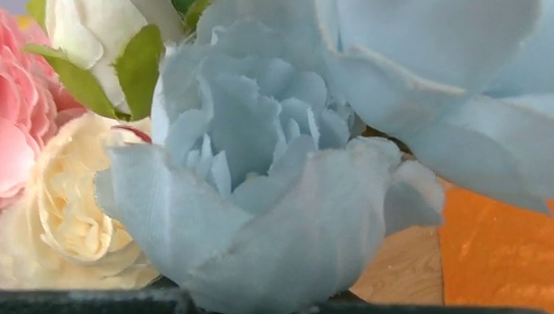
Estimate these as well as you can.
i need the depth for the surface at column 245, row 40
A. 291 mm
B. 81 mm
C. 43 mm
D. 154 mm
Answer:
B.
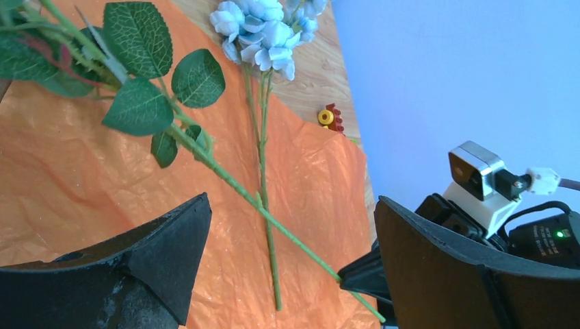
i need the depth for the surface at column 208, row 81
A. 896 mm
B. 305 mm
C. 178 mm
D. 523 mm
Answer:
C.
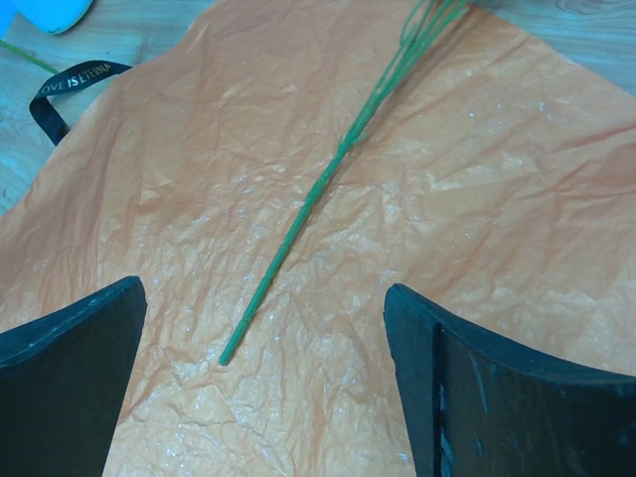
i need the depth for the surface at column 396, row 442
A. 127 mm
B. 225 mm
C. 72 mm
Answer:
B.
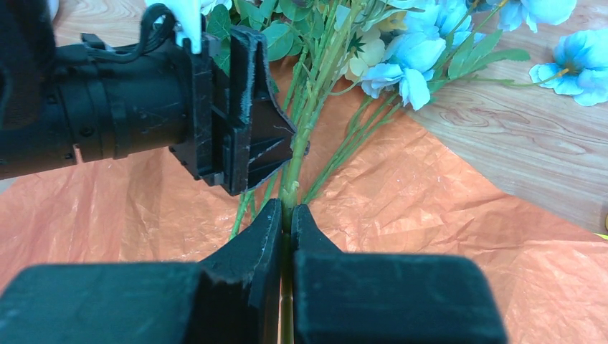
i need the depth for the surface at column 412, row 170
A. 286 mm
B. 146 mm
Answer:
A.
